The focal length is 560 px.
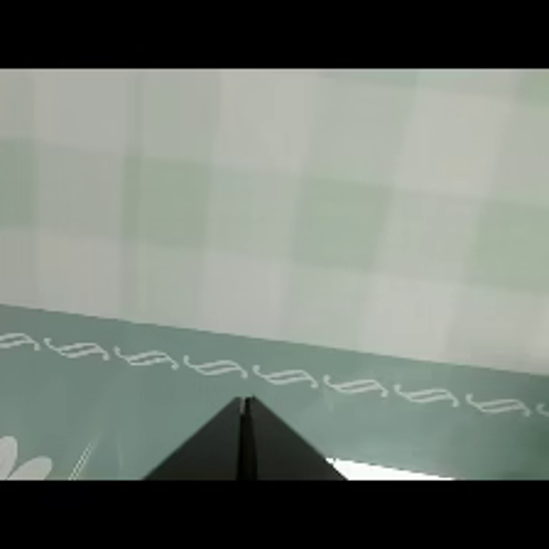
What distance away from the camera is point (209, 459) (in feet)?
0.465

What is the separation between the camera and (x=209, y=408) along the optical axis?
0.313m

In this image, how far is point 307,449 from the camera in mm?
150

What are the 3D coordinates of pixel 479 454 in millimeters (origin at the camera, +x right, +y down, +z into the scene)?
(132, 82, 309)

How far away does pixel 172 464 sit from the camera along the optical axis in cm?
13.8

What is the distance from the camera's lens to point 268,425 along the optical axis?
0.168 m

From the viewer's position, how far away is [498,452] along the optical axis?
0.307 metres

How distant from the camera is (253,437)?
0.541ft

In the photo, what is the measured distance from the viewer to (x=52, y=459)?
1.078 ft

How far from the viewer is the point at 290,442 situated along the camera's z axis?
154 mm
